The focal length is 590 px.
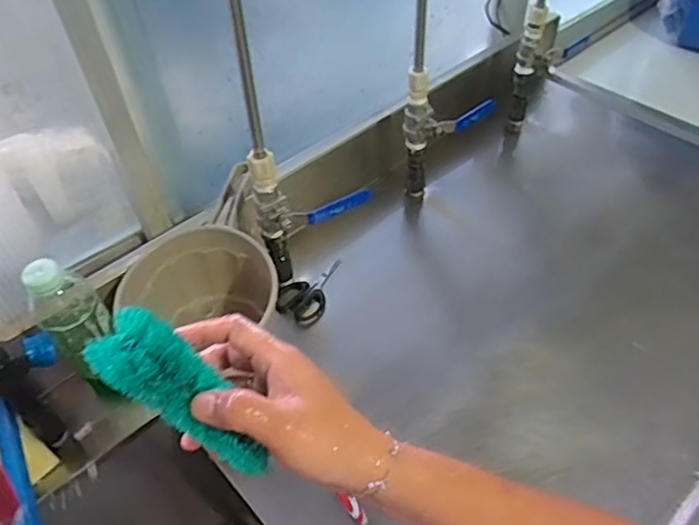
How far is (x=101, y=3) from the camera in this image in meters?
0.623

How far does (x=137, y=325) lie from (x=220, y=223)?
37.5 cm

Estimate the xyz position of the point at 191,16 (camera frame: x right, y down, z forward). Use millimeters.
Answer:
(-186, -289, 704)

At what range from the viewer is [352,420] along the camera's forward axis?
34.3cm

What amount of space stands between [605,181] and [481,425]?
480 mm

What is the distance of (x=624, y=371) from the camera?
0.687 m

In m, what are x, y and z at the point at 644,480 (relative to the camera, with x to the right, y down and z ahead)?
(0.305, 0.225, 0.604)

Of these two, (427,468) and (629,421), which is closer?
(427,468)

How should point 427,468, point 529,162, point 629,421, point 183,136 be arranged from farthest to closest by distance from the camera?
point 529,162, point 183,136, point 629,421, point 427,468

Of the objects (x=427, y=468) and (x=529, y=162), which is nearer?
(x=427, y=468)

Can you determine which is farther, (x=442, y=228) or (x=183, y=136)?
(x=442, y=228)

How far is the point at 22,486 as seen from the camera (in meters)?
0.590

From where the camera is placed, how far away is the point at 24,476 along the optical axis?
594mm

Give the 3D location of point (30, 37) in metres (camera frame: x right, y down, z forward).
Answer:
(-0.323, -0.228, 0.611)

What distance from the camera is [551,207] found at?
0.995m

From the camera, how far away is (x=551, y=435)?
0.641 meters

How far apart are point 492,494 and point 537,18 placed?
730 mm

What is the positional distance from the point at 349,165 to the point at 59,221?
1.322 ft

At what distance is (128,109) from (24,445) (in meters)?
0.373

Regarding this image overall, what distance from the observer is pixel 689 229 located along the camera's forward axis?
2.737ft

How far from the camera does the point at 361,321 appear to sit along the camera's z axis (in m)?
0.969

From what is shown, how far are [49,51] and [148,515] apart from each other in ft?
1.933

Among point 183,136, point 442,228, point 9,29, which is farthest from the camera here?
point 442,228
